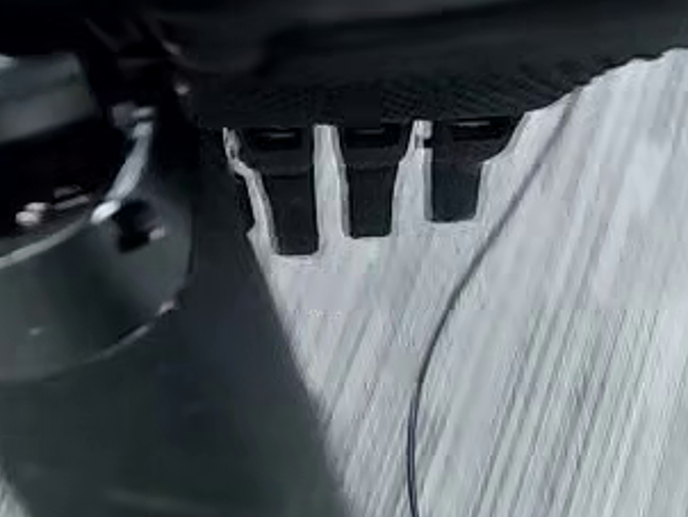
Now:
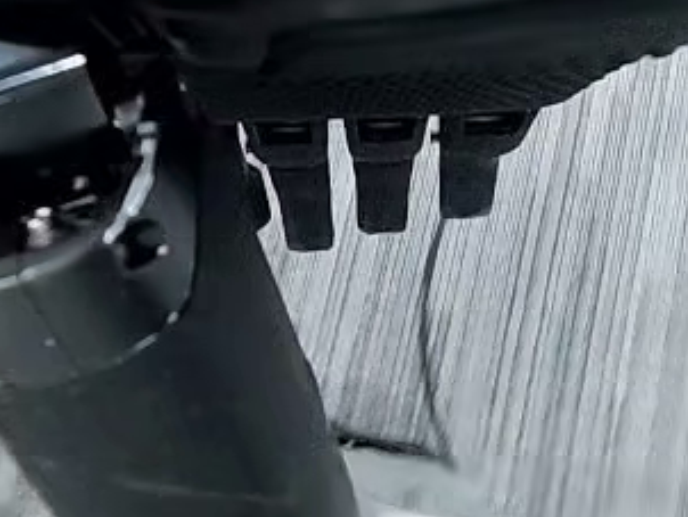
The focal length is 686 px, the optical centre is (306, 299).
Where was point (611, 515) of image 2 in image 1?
out of view
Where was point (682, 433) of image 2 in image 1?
out of view
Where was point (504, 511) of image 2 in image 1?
out of view
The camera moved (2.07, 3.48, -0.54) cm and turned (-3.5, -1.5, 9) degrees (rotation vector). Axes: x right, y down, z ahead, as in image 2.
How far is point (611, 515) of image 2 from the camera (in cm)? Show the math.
Same point in image 1: out of view, so can't triangulate
Estimated depth ~ 56.1 cm
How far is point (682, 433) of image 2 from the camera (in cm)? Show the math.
Same point in image 1: out of view, so can't triangulate
Estimated depth ~ 56.9 cm
